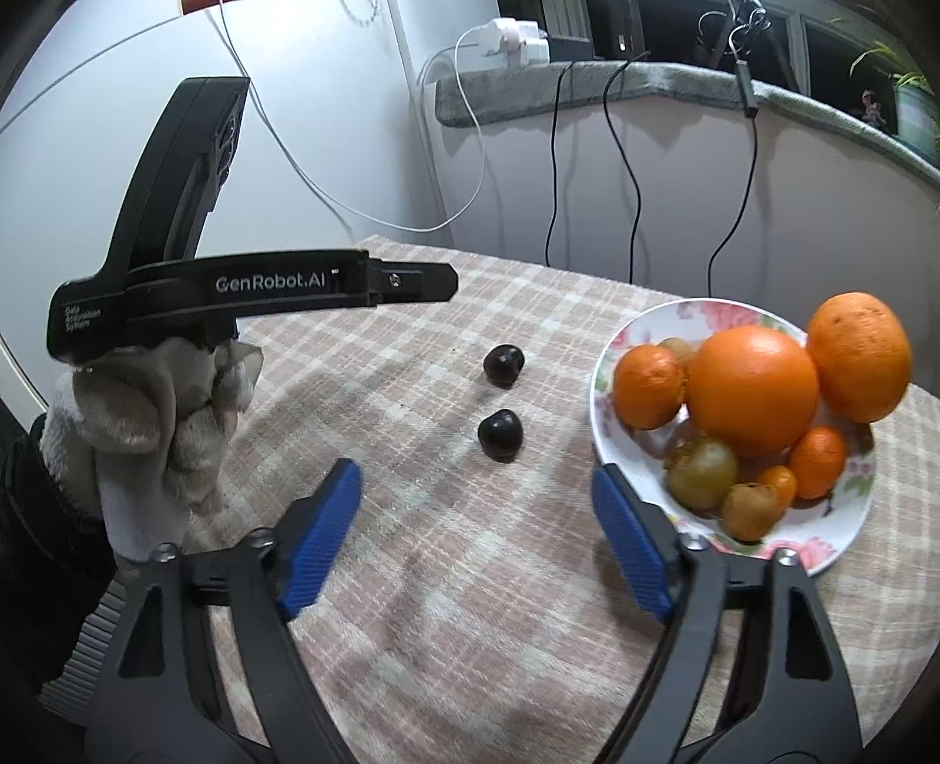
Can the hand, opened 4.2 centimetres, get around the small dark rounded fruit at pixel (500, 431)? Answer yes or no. yes
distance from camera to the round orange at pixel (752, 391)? 11.8 centimetres
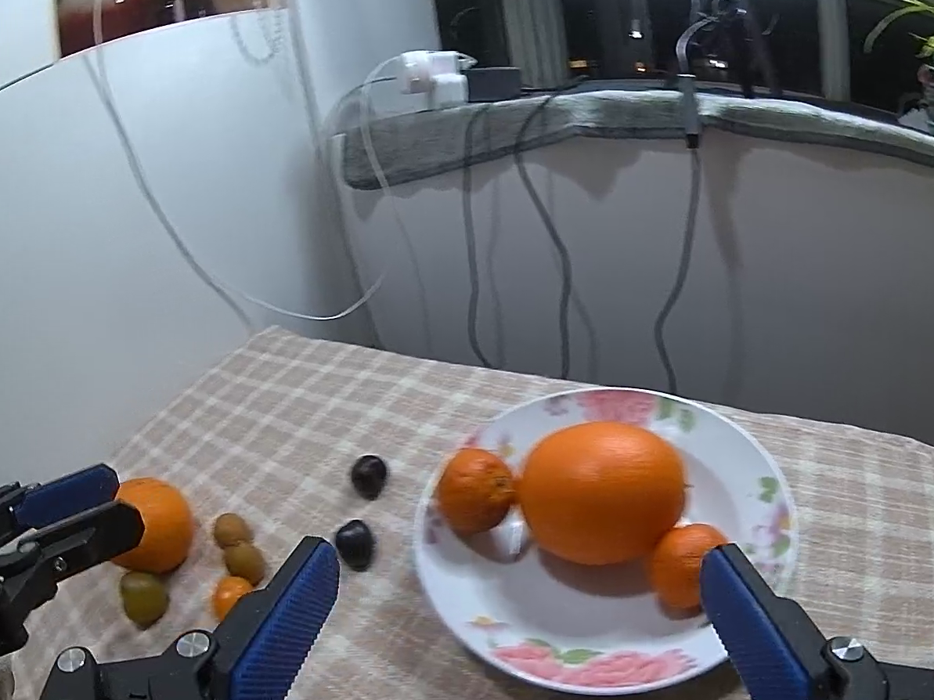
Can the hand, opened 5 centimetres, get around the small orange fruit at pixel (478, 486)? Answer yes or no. yes
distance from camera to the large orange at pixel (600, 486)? 18.8 centimetres
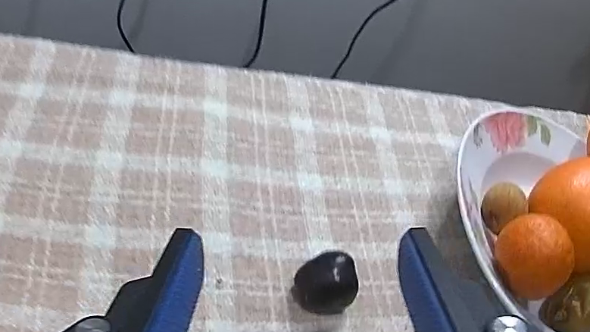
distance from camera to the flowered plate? 26.9 centimetres
